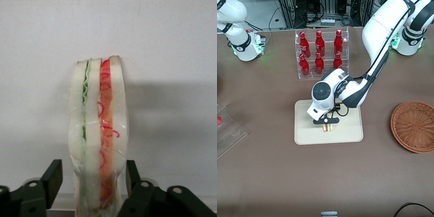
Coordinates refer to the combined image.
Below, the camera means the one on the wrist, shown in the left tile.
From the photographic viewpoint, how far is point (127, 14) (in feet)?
0.573

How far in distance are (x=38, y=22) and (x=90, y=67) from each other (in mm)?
71

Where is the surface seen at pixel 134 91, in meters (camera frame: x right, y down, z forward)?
(0.028, -0.018, 0.197)

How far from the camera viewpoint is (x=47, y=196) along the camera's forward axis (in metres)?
0.117

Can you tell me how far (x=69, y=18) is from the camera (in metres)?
0.177

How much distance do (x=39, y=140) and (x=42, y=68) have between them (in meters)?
0.089

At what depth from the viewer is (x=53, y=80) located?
0.643ft

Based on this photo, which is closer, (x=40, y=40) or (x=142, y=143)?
(x=40, y=40)

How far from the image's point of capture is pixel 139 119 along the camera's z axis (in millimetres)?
206

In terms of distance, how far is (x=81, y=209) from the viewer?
0.415ft

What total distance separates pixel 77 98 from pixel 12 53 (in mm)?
100

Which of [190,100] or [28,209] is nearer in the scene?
[28,209]

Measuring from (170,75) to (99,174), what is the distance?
128 mm

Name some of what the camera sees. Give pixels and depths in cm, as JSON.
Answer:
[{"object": "sandwich", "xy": [98, 131], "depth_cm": 13.2}, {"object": "cream tray", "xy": [188, 67], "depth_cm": 18.7}]

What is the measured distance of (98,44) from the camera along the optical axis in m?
0.184

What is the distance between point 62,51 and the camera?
187mm

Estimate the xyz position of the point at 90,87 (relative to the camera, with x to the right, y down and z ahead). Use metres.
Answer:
(-0.016, -0.019, 0.157)

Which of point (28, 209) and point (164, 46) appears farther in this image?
point (164, 46)
